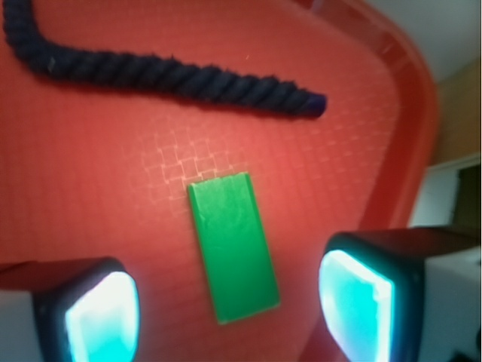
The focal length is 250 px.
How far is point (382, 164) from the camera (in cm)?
14.6
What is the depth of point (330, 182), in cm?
13.8
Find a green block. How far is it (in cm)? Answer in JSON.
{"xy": [232, 247], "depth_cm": 10.7}
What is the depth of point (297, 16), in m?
0.15
